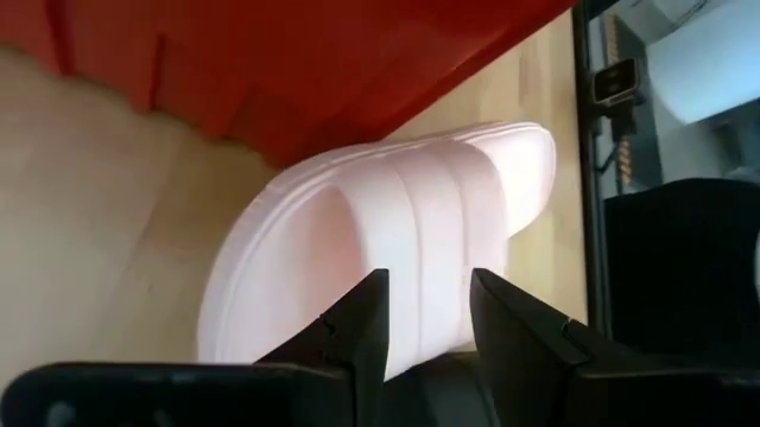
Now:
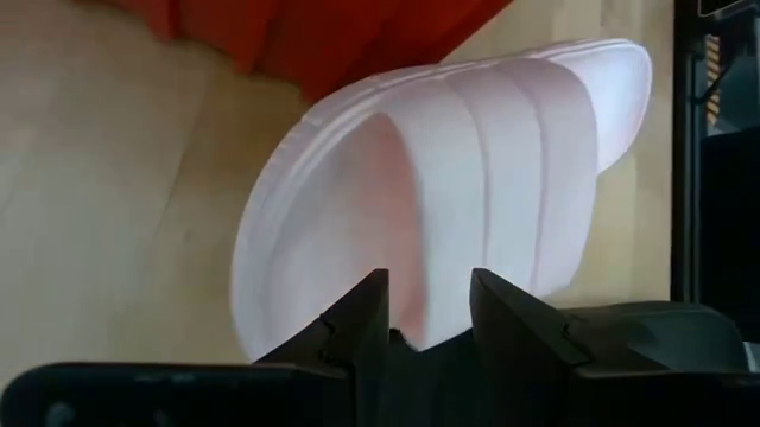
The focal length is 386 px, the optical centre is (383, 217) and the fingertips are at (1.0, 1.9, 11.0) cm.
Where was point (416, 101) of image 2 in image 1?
[361, 176]
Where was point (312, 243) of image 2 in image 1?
[271, 294]
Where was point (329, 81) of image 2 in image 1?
[288, 152]
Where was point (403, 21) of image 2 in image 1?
[353, 110]
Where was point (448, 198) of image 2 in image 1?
[387, 254]
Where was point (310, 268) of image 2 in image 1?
[268, 314]
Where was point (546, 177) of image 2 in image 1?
[465, 238]
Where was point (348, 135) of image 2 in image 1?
[306, 203]
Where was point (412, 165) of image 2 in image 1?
[358, 230]
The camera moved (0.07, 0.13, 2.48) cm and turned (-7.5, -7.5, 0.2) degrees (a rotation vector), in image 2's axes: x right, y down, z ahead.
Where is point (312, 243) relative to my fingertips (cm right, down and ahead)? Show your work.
In image 1: (271, 294)
Lens distortion: small, but the parallax is too slight for a reliable depth
Estimated depth ~ 11.5 cm
Right of the camera = (x - centre x) * depth / focal length = (312 - 383) * 11.5 / 386 = -2.1 cm
Down from the camera = (y - centre y) * depth / focal length = (243 - 217) * 11.5 / 386 = 0.8 cm
Offset = (right, down, depth) - fingertips = (-2.1, 0.8, 11.5) - (1.0, 1.9, 11.0) = (-3.1, -1.1, 0.5) cm
If I closed now, would that point be between the fingertips? maybe
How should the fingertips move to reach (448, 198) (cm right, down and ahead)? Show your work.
In image 1: (387, 254)
Lens distortion: small
Corrected for the turn = (387, 254) rotated by (7.5, 7.5, -0.2) degrees = (438, 203)
Disparity in x = 438 - 448 = -10 px
Pixels from centre = 438 - 383 = 55 px
Depth = (focal length * move right - pixels from centre * move ahead) / disparity = (386 * 0.07 - 55 * 2.48) / (-10) = (27.02 - 136.4) / (-10) = -109.38 / (-10) = 10.9 cm
Right of the camera = (x - centre x) * depth / focal length = (448 - 383) * 10.9 / 386 = 1.8 cm
Down from the camera = (y - centre y) * depth / focal length = (198 - 217) * 10.9 / 386 = -0.5 cm
Offset = (right, down, depth) - fingertips = (1.8, -0.5, 10.9) - (1.0, 1.9, 11.0) = (0.8, -2.4, -0.1) cm
If I closed now, would that point be between the fingertips? no
